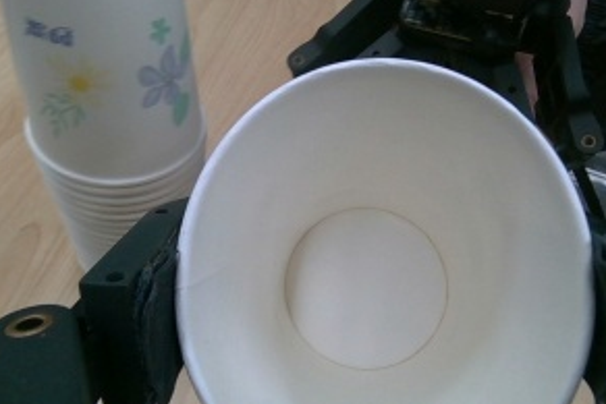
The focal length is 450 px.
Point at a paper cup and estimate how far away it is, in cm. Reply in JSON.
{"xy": [366, 282], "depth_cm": 11.5}
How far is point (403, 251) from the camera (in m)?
0.113
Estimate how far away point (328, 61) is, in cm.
19.1
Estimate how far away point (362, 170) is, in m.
0.100
